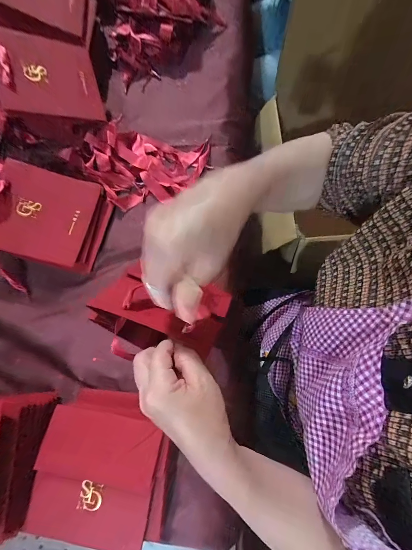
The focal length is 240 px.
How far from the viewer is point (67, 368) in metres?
0.351

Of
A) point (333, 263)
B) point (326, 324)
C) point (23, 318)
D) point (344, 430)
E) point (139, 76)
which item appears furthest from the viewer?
point (139, 76)

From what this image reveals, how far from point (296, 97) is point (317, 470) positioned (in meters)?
0.990

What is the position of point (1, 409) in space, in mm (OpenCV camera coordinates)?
(-237, 159, 277)

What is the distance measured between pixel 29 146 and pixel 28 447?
48.2cm

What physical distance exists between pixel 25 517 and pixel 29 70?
23.95 inches

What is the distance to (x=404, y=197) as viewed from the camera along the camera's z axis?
0.201m

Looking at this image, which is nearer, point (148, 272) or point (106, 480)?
point (148, 272)

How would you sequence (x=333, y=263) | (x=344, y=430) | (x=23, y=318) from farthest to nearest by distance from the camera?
(x=23, y=318)
(x=333, y=263)
(x=344, y=430)

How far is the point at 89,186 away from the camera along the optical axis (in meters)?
0.430

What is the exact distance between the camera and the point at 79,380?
0.343 m

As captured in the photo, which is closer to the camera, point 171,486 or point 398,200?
point 398,200

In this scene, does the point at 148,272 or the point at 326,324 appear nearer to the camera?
the point at 148,272

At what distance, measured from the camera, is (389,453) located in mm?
164

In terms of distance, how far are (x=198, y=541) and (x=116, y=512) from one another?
0.106 metres

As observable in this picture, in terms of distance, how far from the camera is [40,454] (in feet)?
0.895

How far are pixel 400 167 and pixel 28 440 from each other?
476 mm

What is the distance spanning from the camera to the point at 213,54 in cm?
56.7

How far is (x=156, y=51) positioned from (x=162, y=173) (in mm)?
271

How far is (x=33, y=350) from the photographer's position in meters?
0.361

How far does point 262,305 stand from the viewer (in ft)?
1.734

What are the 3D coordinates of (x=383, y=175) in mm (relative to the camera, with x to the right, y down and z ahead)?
(165, -90, 228)

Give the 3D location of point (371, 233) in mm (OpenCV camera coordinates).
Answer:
(161, -38, 234)
